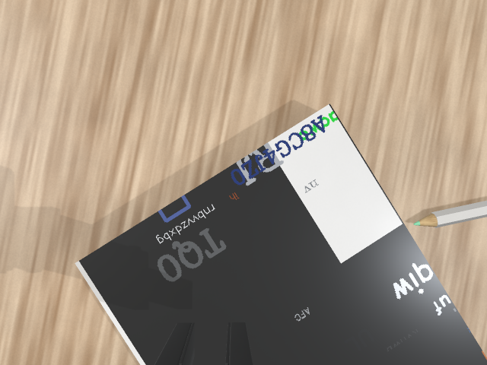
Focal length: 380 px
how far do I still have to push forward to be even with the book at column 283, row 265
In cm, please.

Around 3.5 centimetres

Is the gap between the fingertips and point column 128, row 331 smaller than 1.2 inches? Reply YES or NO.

NO

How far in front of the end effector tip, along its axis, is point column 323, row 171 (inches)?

Around 1.4 inches

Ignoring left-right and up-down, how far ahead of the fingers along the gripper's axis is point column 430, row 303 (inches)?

Around 1.4 inches

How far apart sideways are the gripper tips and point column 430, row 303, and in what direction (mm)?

107 millimetres to the right

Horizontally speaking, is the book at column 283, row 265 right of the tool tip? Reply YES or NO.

YES

